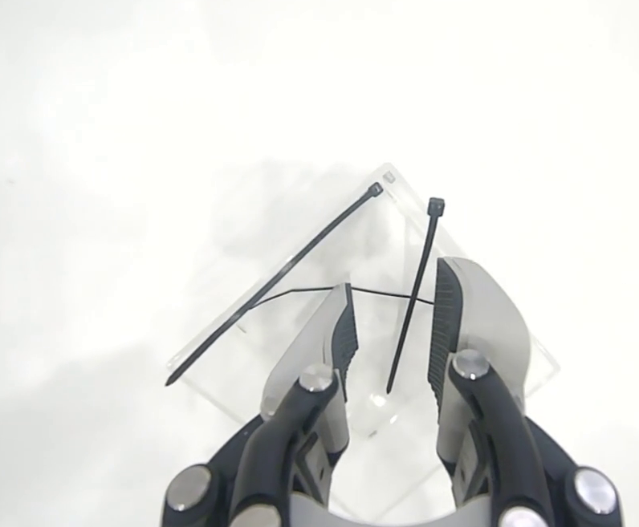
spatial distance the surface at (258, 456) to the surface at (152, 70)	14 cm
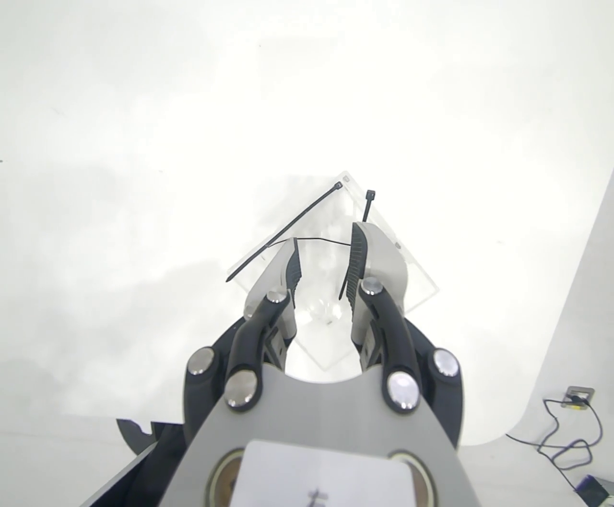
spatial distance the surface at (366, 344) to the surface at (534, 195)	18 cm
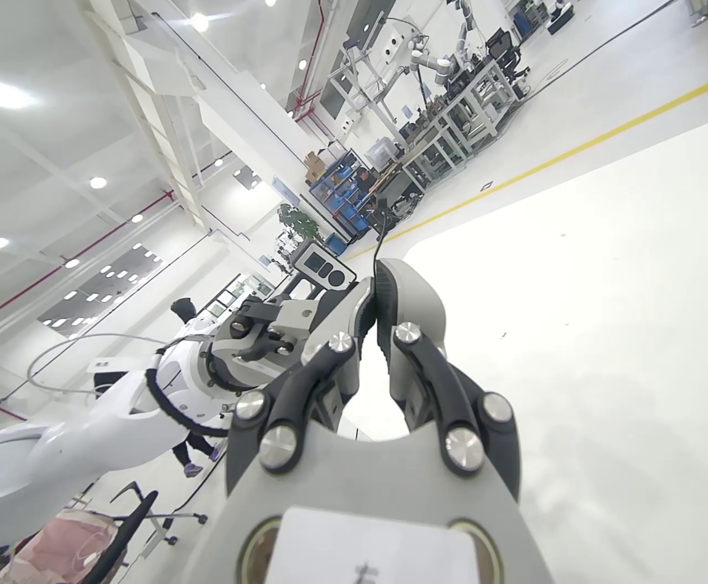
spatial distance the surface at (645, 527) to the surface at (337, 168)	518 cm
